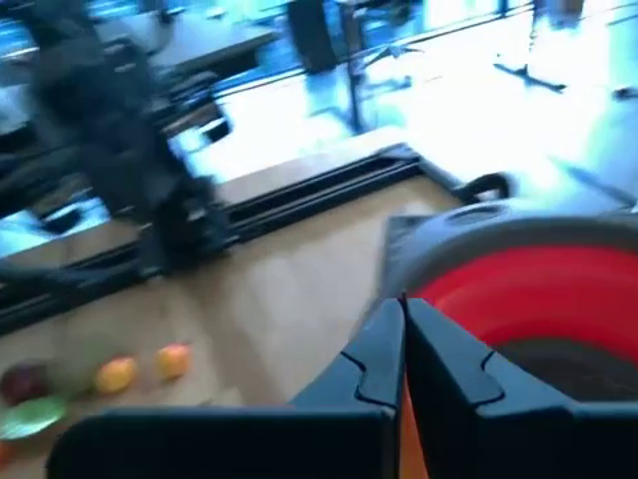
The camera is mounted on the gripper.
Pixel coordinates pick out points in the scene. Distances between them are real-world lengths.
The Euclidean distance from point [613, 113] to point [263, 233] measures 257.8 cm.
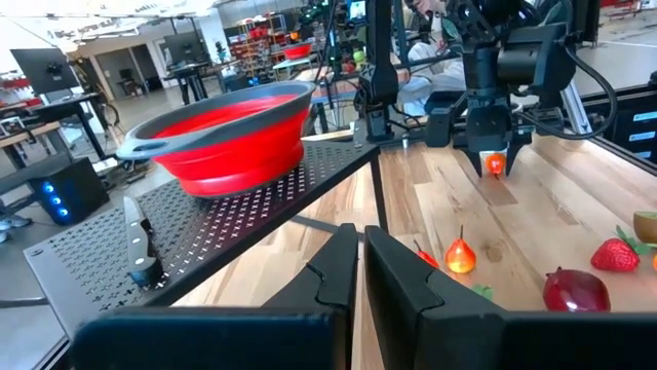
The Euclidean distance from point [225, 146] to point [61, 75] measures 409.0 cm.
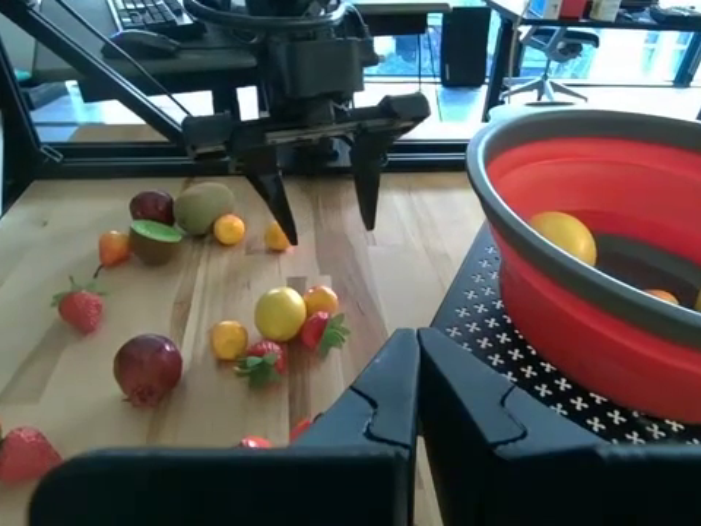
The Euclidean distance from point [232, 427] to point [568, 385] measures 23.7 cm.
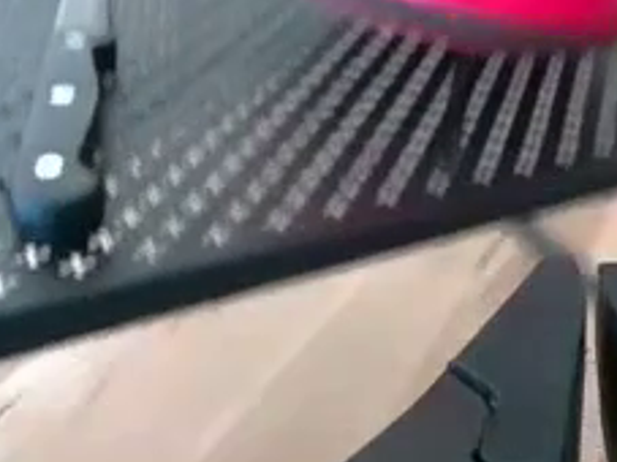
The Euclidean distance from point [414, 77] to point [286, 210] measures 9.7 cm.
